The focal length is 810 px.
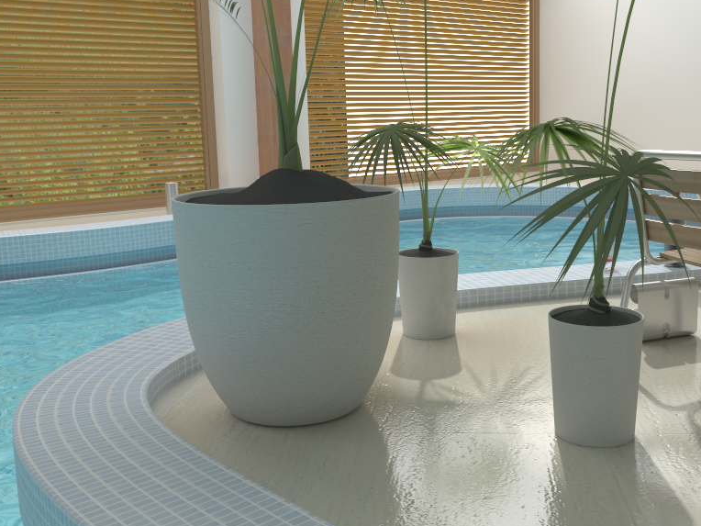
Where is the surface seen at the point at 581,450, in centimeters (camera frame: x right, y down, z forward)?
(59, 48, 208)

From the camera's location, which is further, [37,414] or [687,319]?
[687,319]

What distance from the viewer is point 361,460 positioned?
81.8 inches

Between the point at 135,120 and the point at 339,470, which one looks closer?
the point at 339,470

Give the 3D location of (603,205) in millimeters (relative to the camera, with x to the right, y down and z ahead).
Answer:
(537, -123, 1705)

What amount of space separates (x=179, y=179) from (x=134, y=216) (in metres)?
1.16

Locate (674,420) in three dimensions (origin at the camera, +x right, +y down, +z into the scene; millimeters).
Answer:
(904, 440, 2244)

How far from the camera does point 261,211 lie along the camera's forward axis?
81.6 inches

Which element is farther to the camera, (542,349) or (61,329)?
(61,329)

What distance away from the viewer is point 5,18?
7608 millimetres

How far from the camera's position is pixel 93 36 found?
8079mm

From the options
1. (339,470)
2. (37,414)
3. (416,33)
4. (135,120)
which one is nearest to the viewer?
(339,470)

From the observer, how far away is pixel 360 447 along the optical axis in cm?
216

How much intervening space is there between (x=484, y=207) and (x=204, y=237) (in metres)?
7.10

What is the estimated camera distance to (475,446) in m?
2.13

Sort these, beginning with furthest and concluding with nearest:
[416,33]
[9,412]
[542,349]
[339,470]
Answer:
[416,33]
[9,412]
[542,349]
[339,470]

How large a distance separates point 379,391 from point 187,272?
742 millimetres

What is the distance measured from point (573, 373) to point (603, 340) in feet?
0.40

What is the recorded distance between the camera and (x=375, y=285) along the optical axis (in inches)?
87.9

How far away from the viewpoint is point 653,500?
1795mm

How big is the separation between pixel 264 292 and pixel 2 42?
662 centimetres

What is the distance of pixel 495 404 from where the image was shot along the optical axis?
7.98 feet

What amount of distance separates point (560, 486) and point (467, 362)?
985mm
